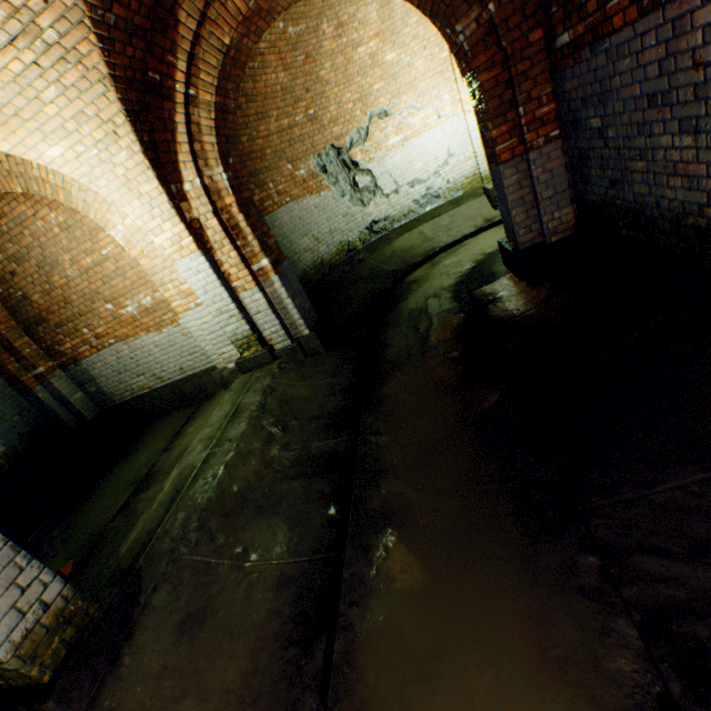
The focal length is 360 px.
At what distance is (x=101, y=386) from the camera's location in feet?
22.7

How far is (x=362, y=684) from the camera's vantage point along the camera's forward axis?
79.1 inches

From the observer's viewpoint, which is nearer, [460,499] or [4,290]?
[460,499]

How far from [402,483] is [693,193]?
9.87 ft

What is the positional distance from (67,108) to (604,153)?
5304 millimetres

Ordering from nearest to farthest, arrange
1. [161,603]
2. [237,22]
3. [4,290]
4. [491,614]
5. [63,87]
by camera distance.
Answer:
[491,614], [161,603], [63,87], [237,22], [4,290]

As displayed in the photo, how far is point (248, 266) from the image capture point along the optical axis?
16.6 ft

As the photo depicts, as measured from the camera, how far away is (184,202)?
460 cm

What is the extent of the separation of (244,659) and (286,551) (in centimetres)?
70

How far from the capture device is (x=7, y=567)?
2.07 m

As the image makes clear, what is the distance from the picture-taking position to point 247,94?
596cm

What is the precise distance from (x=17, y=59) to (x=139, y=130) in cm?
101

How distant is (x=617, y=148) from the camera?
10.2 ft

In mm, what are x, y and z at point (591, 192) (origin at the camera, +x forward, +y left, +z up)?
(3824, -2540, 1751)

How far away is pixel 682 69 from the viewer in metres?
2.18

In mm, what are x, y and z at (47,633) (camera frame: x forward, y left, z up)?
(2135, 1851, -1671)

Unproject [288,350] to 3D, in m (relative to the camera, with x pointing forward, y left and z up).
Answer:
(5.51, 1.04, 0.08)

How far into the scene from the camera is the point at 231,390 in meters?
5.31

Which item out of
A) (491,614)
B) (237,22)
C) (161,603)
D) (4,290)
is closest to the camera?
(491,614)

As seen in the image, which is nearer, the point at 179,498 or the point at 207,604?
the point at 207,604

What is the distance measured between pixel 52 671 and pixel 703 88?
5.15 meters

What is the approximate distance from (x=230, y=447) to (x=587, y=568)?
3295 mm

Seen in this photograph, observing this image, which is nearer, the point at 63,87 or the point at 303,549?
the point at 303,549
